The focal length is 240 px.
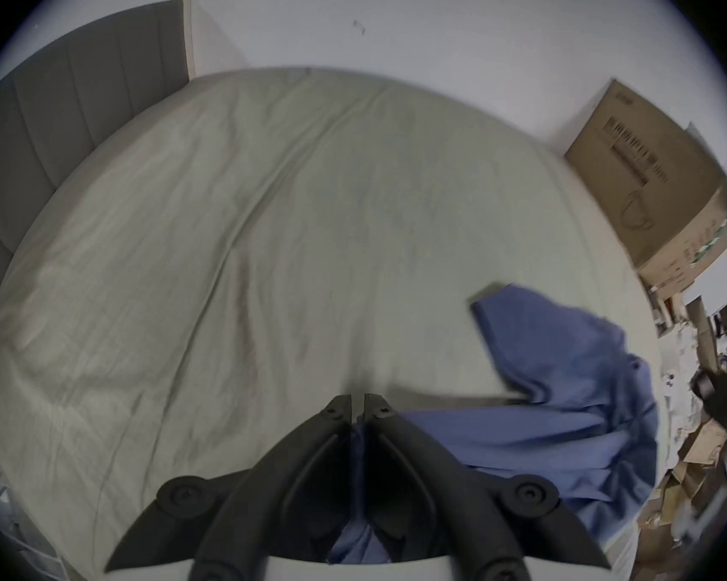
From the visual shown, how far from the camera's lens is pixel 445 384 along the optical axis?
164 mm

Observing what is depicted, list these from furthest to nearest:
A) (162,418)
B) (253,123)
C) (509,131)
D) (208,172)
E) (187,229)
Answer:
(509,131) → (253,123) → (208,172) → (187,229) → (162,418)

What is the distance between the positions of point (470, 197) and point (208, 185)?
316 mm

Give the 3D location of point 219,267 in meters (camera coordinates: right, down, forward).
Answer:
(-0.115, -0.019, 0.171)

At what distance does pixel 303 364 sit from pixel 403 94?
2.193ft

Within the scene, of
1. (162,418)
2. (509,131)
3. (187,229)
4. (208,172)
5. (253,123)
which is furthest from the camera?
(509,131)

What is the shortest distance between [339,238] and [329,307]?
0.218ft

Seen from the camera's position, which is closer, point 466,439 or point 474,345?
point 466,439

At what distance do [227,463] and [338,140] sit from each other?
36.5 centimetres

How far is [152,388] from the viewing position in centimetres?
11.7

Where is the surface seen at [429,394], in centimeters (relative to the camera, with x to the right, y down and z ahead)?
(4.7, 7.4, 15.8)

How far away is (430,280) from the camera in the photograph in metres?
0.205

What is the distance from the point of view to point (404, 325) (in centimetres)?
18.0

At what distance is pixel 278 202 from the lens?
21.4 centimetres

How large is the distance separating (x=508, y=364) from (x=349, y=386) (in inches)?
5.32

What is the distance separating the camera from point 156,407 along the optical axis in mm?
112

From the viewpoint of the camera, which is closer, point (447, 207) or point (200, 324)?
point (200, 324)

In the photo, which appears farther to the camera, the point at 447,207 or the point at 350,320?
the point at 447,207

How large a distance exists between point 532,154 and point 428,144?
449mm

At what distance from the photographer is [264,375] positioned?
0.143 meters

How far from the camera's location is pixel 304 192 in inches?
8.90

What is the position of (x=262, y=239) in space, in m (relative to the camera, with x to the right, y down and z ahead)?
(-0.085, -0.044, 0.191)

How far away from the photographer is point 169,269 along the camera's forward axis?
161 millimetres
